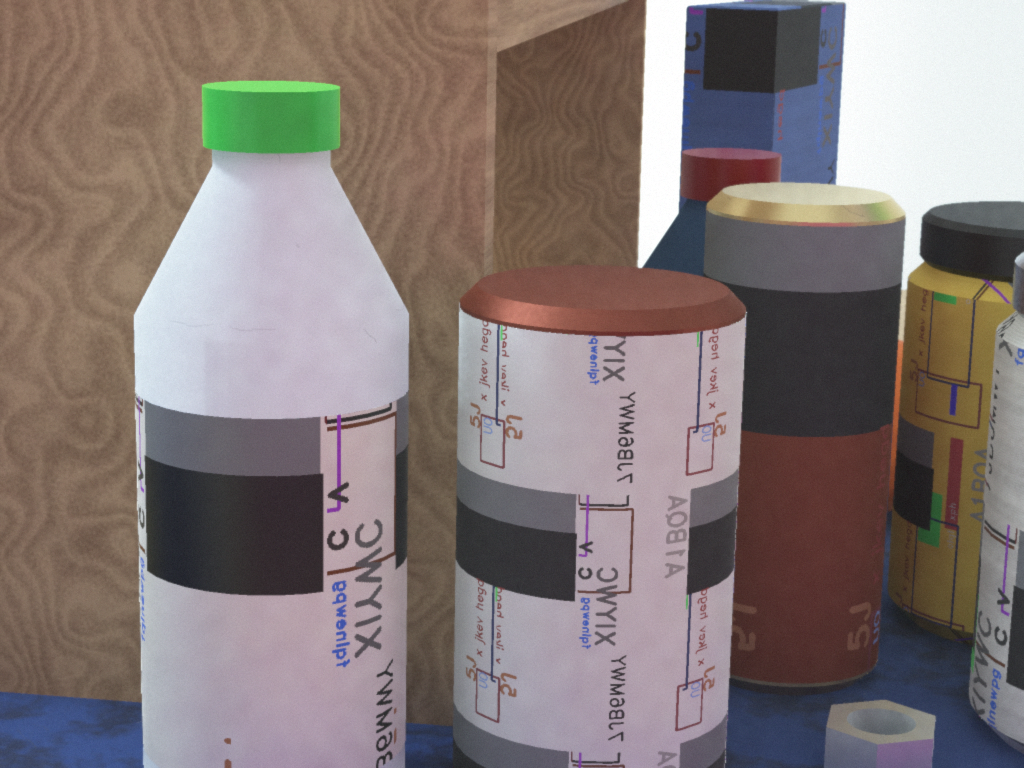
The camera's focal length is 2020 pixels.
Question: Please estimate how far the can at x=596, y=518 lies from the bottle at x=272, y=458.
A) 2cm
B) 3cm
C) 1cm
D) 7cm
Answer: D) 7cm

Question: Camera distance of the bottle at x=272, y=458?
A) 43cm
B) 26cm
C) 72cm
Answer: A) 43cm

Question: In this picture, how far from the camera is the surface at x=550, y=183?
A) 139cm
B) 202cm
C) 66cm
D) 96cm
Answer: D) 96cm

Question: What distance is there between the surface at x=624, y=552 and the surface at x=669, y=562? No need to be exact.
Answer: 1cm

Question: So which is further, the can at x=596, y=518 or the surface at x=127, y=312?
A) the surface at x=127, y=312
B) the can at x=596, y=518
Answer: A) the surface at x=127, y=312

